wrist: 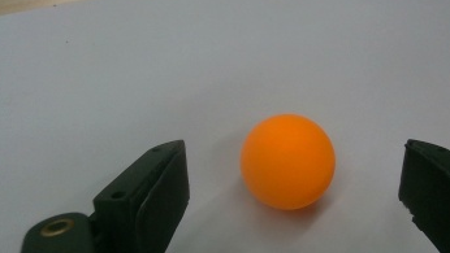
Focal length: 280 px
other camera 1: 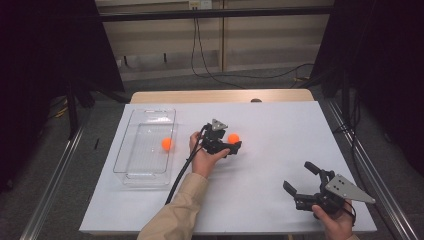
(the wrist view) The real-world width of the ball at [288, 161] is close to 37 millimeters.
